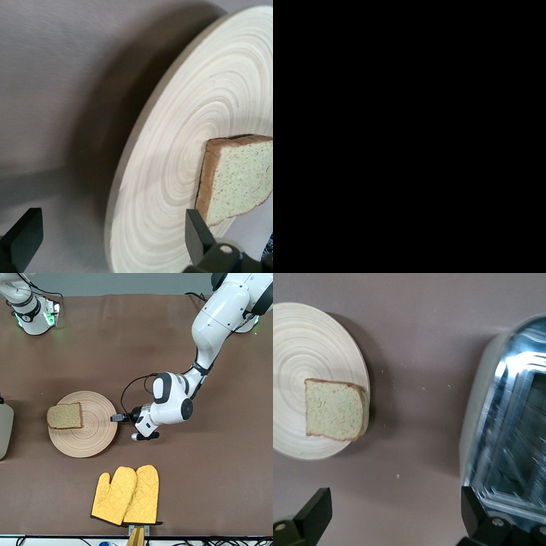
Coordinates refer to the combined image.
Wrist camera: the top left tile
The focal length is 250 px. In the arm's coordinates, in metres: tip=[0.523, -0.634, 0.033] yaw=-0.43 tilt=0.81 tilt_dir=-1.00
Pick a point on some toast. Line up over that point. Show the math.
Toast: at (241, 178)
Going straight down, the gripper lands at: (114, 223)
Error right in the picture ≈ 0.174 m
Error up in the picture ≈ -0.050 m (measured parallel to the ground, though from here the point appears above the landing spot)
Picture right, in the arm's axes = (cos(yaw), sin(yaw)) = (cos(-0.43), sin(-0.43)) = (0.909, -0.417)
Picture up, in the arm's axes = (-sin(yaw), cos(yaw)) = (0.417, 0.909)
Move = error right · picture right + error up · picture up = 0.174 · (0.909, -0.417) + (-0.050) · (0.417, 0.909) = (0.137, -0.118) m
New position = tip + move = (0.523, -0.634) + (0.137, -0.118) = (0.660, -0.752) m
Length of the move = √(0.137² + (-0.118)²) = 0.181 m
Already lined up (within 0.02 m)? 0.181 ≥ 0.02, so no
